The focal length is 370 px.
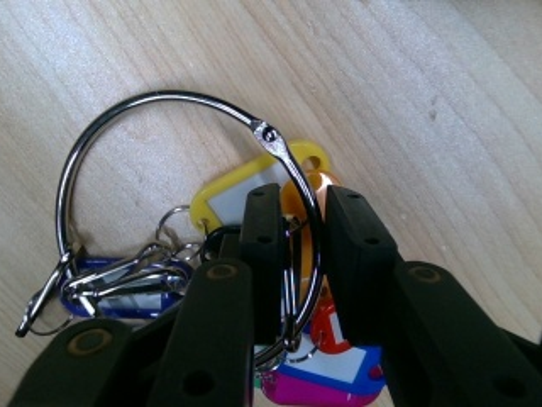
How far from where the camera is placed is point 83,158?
11.7 cm

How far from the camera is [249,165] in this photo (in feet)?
0.375

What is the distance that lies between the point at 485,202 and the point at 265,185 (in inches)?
3.16

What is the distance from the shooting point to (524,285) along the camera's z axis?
0.139 m

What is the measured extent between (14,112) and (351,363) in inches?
5.03

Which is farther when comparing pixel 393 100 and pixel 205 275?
pixel 393 100

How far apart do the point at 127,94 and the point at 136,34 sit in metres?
0.017

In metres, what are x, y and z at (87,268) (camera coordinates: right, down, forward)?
(-0.058, 0.021, 0.116)

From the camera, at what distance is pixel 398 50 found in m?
0.111

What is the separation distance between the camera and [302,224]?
10.1 centimetres

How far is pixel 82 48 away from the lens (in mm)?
107

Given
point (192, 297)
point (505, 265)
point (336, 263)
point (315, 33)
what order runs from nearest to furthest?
point (192, 297) < point (336, 263) < point (315, 33) < point (505, 265)

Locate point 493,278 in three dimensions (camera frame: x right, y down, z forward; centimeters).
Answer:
(8.4, 2.8, 13.7)

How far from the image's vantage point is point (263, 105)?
114 millimetres

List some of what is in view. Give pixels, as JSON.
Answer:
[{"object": "large metal key ring", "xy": [168, 109]}]

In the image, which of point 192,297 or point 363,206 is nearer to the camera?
point 192,297

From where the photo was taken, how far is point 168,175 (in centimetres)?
12.0
